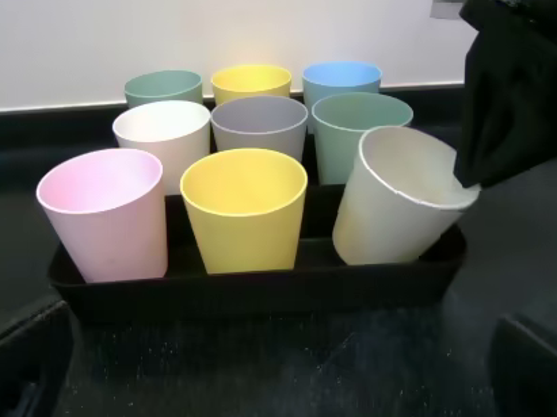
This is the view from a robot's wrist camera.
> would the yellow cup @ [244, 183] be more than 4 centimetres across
Yes
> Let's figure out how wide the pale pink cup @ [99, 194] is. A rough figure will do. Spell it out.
Seven centimetres
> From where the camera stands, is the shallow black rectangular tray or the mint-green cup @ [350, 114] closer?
The shallow black rectangular tray
